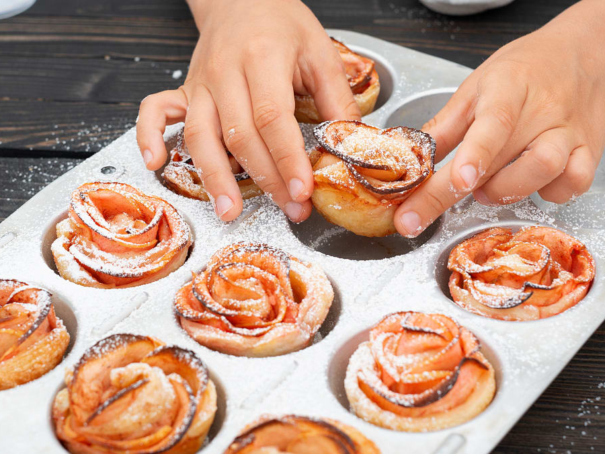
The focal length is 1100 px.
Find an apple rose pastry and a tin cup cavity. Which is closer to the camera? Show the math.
Apple rose pastry: at (254, 301), depth ≈ 46.0 cm
Tin cup cavity: at (354, 242), depth ≈ 56.0 cm
Comparison: 46.0 < 56.0
Answer: apple rose pastry
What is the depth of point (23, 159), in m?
0.621
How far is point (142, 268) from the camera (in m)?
0.492
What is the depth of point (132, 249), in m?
0.495
